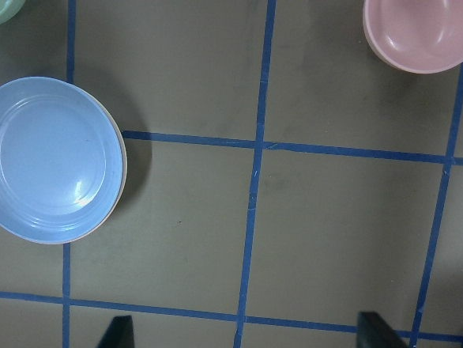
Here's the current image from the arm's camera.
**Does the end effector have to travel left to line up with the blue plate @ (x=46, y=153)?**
Yes.

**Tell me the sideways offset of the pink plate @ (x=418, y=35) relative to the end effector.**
22.4 centimeters to the right.

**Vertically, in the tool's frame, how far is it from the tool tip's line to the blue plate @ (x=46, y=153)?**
6.9 centimeters up.

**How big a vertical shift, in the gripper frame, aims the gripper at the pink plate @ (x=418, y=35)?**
20.6 centimeters up.

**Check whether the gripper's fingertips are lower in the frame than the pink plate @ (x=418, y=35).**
Yes.

